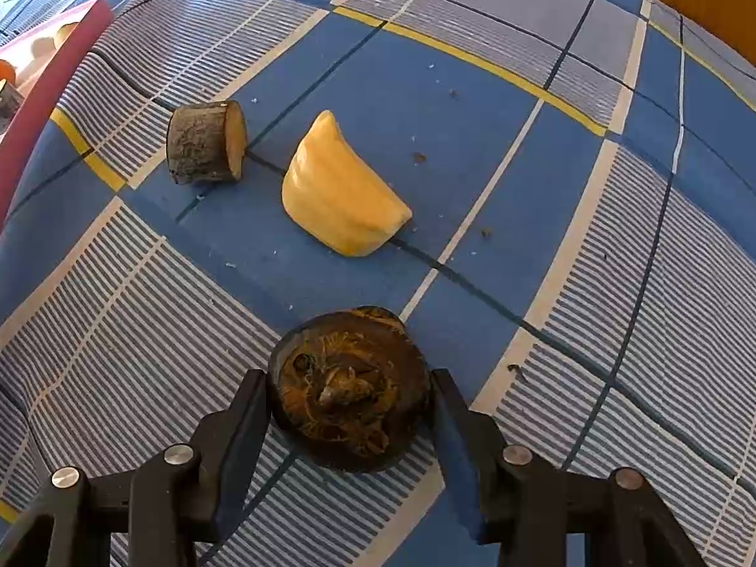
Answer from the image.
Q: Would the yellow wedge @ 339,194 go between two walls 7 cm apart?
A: yep
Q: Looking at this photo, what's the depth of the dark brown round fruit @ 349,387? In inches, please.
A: From the lens, the dark brown round fruit @ 349,387 is about 3.9 in away.
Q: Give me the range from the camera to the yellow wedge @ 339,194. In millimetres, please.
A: Relative to the camera, the yellow wedge @ 339,194 sits at a depth of 125 mm.
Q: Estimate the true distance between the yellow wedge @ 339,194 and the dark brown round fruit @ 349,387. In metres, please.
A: A string stretched from the yellow wedge @ 339,194 to the dark brown round fruit @ 349,387 would measure 0.061 m.
